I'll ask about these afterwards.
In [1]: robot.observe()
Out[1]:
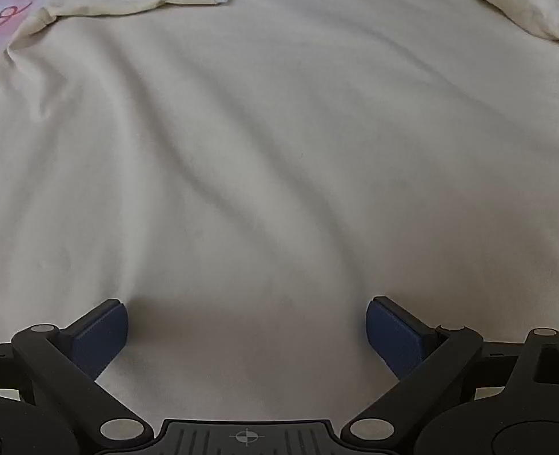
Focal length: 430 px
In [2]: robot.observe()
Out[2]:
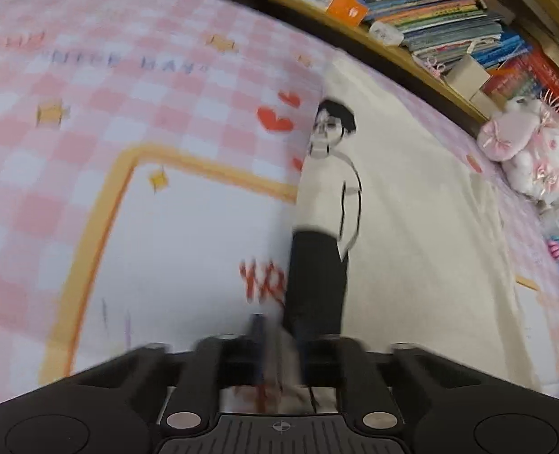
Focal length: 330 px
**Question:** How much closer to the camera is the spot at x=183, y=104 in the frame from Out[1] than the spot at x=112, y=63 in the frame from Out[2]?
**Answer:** 0.038 m

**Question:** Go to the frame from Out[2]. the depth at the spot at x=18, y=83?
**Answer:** 0.195 m

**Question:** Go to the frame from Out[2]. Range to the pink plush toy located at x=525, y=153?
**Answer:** 0.476 m

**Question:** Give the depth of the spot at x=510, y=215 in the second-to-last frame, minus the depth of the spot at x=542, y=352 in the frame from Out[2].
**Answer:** -0.113 m

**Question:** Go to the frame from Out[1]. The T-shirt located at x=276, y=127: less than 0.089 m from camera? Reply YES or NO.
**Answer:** NO

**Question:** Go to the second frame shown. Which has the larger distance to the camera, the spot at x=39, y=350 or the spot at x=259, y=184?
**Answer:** the spot at x=259, y=184

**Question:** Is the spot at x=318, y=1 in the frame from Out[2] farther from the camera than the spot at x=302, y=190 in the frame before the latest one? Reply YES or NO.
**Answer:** YES

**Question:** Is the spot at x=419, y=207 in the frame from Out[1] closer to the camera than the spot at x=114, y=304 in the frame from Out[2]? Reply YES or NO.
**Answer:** NO

